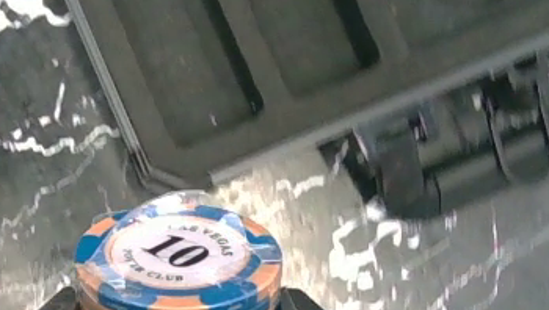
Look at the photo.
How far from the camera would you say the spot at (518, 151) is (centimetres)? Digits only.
33.0
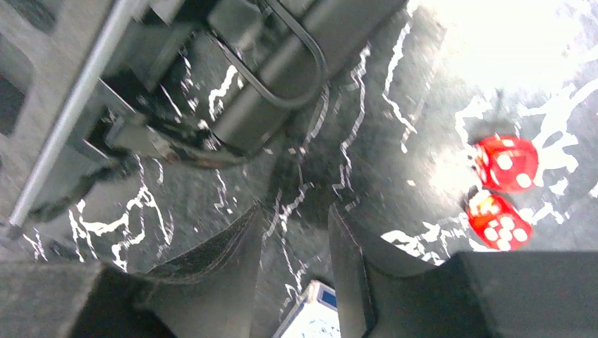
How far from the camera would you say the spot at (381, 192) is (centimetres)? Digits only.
15.1
